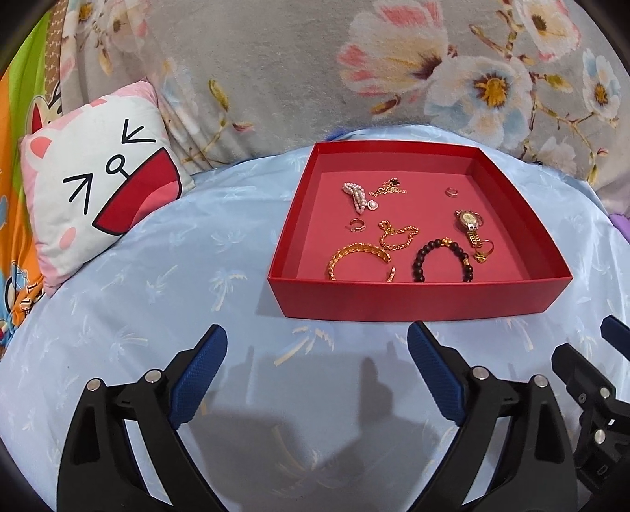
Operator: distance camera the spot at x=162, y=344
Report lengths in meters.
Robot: 0.165 m.
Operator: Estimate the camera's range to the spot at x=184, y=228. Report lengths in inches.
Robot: 11.9 in.
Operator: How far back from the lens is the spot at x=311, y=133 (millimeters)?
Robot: 397 mm.
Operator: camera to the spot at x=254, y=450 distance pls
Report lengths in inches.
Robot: 4.1 in.
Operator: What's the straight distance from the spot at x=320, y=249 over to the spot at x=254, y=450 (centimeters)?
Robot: 17.9 cm.
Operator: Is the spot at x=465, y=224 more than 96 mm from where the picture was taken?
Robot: Yes.
